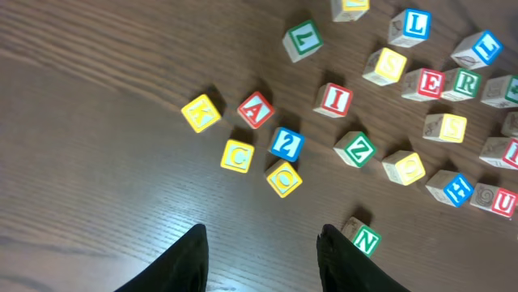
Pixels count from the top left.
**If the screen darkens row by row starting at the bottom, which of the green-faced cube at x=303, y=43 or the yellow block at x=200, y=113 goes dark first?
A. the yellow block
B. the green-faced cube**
A

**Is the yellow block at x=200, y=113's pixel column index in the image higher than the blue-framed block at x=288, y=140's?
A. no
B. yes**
A

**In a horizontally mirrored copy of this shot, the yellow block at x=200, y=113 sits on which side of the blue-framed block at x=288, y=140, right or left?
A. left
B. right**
B

